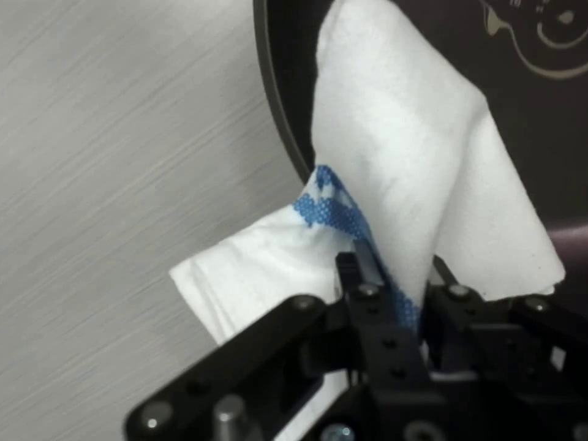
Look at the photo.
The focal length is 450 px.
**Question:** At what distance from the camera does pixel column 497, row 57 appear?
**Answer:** 24.3 centimetres.

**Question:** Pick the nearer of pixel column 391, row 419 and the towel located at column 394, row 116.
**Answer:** Pixel column 391, row 419.

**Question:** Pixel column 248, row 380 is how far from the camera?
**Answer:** 9.5 centimetres.

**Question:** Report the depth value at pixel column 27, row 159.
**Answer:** 29.1 centimetres.

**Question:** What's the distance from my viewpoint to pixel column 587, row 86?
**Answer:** 24.2 centimetres.

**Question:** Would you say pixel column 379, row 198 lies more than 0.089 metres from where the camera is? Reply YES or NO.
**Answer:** YES.

